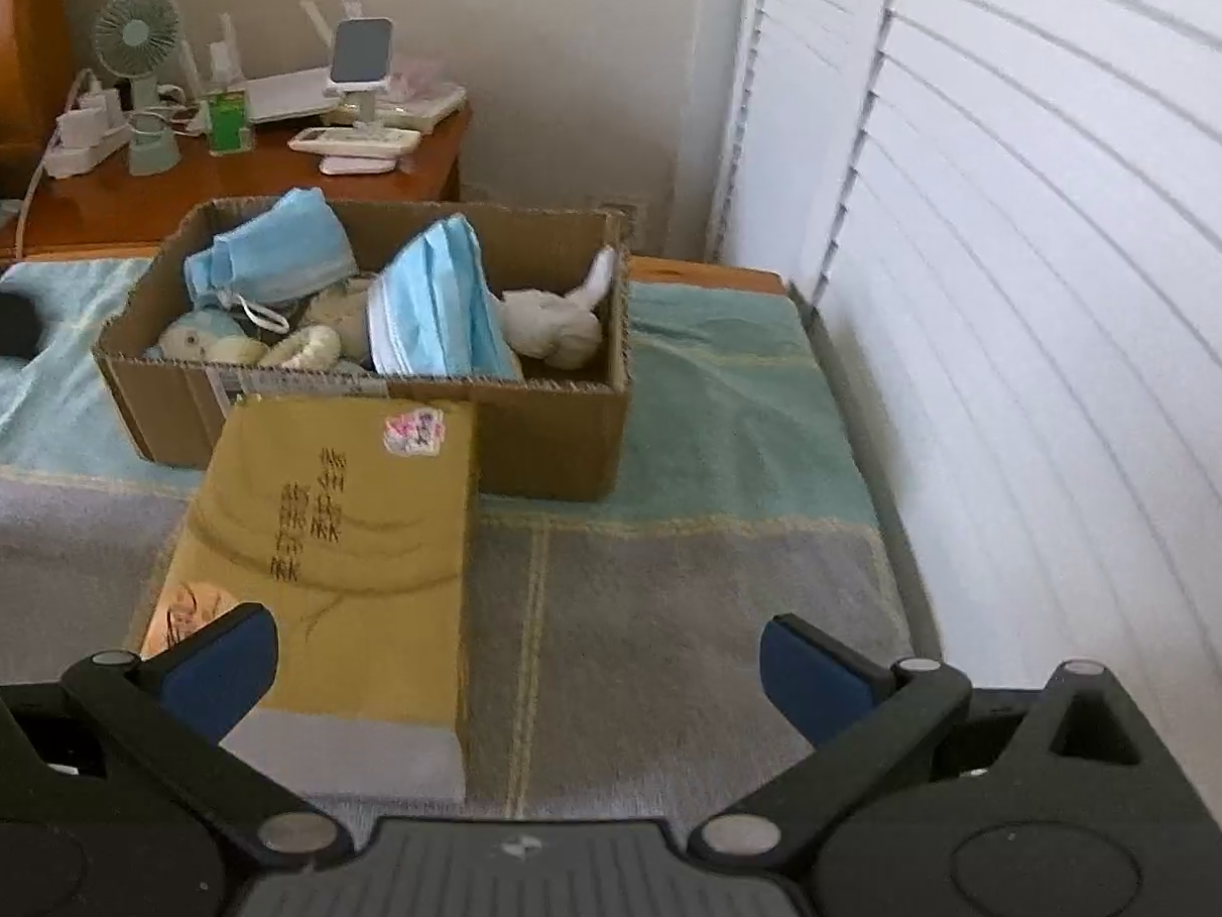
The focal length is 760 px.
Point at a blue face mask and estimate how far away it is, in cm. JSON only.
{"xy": [433, 321], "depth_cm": 29.8}
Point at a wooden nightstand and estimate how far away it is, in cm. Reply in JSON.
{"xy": [107, 212], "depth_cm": 66.2}
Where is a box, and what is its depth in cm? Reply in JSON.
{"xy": [326, 512], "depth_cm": 23.2}
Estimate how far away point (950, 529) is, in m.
0.280
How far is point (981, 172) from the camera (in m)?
0.256
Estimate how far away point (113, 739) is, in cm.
6.7
